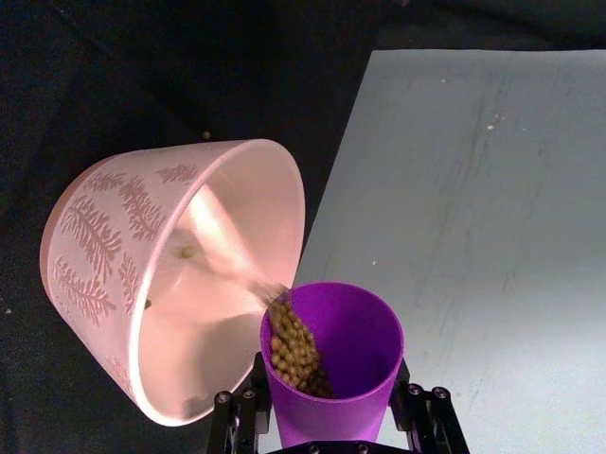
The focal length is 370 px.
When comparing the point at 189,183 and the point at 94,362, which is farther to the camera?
the point at 94,362

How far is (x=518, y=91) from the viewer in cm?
72.0

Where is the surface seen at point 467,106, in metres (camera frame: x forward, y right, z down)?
(0.743, 0.331, -0.243)

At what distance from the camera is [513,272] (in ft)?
2.146

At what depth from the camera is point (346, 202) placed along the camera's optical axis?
2.539 feet

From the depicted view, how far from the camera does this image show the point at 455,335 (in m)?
0.659

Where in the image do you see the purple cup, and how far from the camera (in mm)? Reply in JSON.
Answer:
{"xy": [355, 345], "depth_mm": 160}

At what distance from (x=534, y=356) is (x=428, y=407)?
612mm

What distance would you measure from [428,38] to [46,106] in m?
0.707

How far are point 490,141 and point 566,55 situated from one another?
0.714ft

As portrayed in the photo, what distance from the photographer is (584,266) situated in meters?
0.626

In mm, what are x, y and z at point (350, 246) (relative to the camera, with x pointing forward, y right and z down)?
(750, 98, 38)

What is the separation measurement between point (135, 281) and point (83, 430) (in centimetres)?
15.8

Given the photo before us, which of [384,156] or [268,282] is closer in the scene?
[268,282]

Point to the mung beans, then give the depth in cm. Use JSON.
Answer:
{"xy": [293, 351], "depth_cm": 15.6}

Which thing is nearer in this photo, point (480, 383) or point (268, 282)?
point (268, 282)

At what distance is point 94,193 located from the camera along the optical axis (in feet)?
0.494

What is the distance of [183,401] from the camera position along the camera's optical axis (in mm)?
168

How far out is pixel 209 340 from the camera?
0.704 feet
